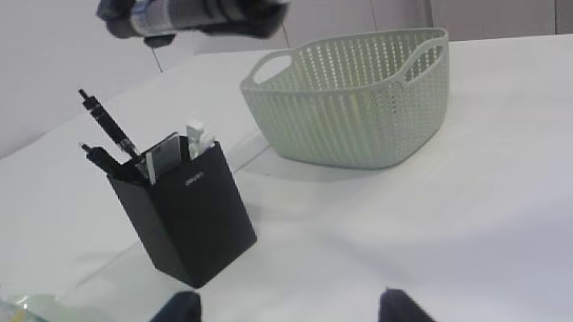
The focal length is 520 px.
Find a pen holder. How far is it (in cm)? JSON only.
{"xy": [190, 219], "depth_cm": 42.2}
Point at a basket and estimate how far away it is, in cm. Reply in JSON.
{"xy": [358, 100], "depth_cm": 46.7}
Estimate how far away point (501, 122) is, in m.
0.53
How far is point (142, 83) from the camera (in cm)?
116.7
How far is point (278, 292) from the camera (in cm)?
40.5
